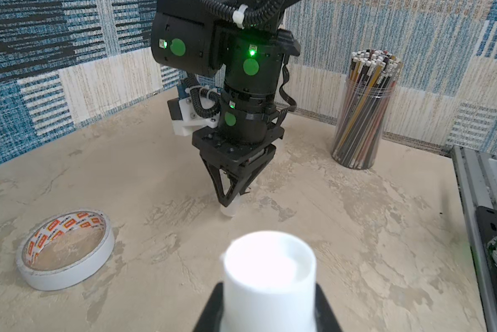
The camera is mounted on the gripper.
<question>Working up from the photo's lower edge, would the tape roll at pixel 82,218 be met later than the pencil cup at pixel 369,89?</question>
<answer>no</answer>
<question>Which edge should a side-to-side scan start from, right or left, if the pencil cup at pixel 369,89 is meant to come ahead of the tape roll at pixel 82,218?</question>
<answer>right</answer>
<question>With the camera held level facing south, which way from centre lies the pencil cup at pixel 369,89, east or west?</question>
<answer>west</answer>
